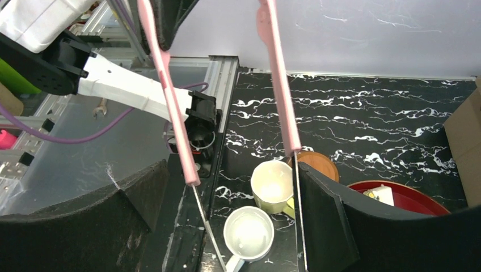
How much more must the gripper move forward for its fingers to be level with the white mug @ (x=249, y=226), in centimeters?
8.4cm
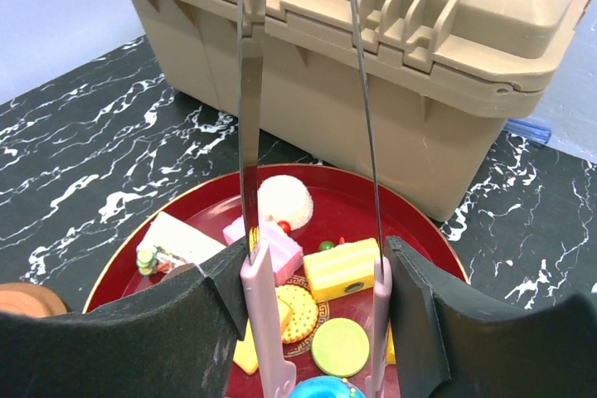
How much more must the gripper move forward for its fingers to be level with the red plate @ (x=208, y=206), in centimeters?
14.6cm
